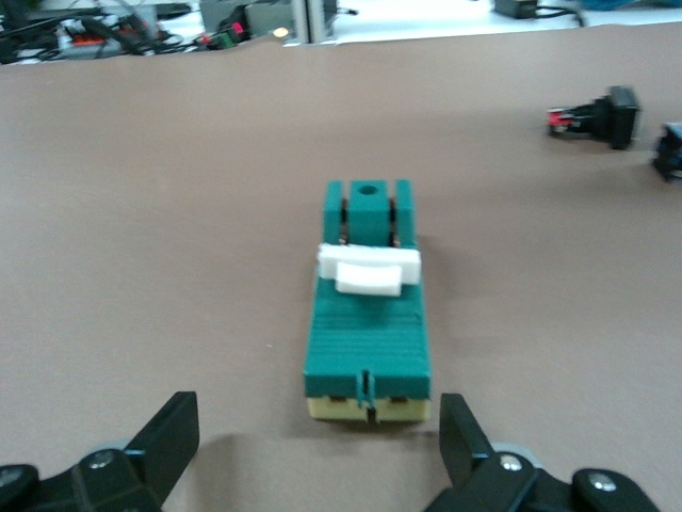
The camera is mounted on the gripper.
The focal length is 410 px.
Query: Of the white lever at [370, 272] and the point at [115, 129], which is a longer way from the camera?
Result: the point at [115, 129]
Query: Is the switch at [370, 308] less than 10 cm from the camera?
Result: no
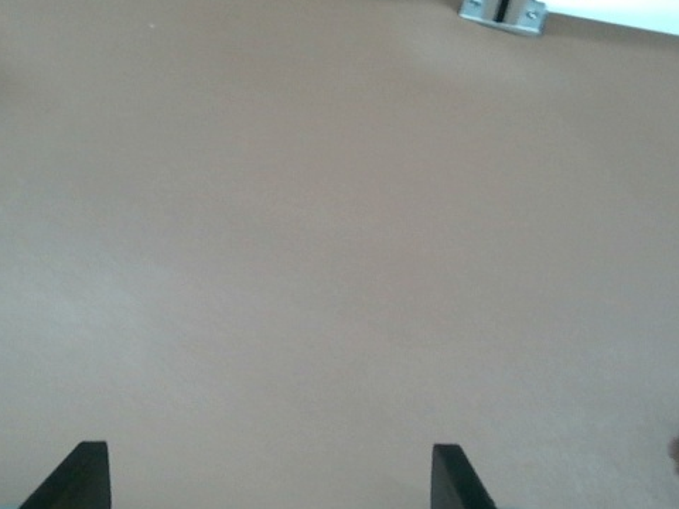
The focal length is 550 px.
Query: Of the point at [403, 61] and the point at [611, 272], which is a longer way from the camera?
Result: the point at [403, 61]
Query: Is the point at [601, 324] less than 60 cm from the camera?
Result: yes
